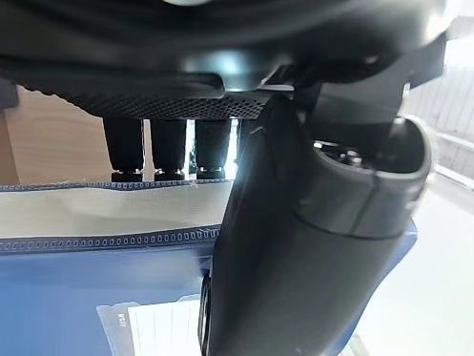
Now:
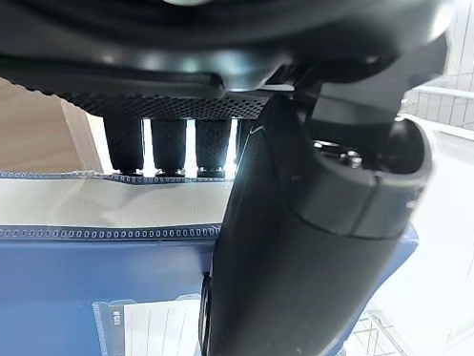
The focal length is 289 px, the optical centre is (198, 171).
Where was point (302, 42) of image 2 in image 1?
on the gripper
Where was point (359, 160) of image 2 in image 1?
on the gripper
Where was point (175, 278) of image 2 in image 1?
moved
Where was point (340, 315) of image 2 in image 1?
on the gripper
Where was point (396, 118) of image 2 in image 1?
on the gripper
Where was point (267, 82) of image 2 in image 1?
on the gripper
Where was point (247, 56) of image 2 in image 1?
on the gripper
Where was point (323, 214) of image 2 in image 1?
on the gripper
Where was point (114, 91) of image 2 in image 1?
on the gripper
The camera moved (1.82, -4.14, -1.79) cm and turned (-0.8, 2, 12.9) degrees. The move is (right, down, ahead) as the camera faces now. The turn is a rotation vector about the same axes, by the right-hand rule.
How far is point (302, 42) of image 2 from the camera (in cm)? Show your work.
Match in image 1: it moves with the camera, so can't triangulate
Estimated depth ≈ 4.8 cm
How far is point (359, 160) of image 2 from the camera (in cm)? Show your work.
Match in image 1: it moves with the camera, so can't triangulate
Estimated depth ≈ 5.4 cm
